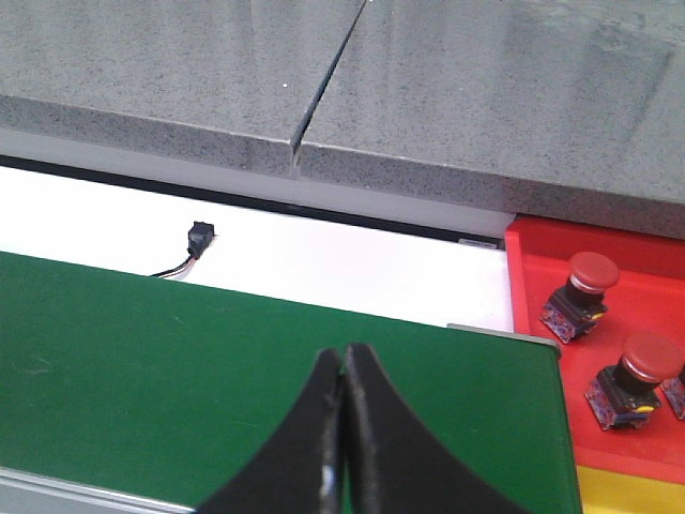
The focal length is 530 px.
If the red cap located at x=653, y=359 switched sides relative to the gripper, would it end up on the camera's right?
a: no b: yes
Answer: a
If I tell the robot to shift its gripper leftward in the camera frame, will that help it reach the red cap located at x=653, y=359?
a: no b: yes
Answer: a
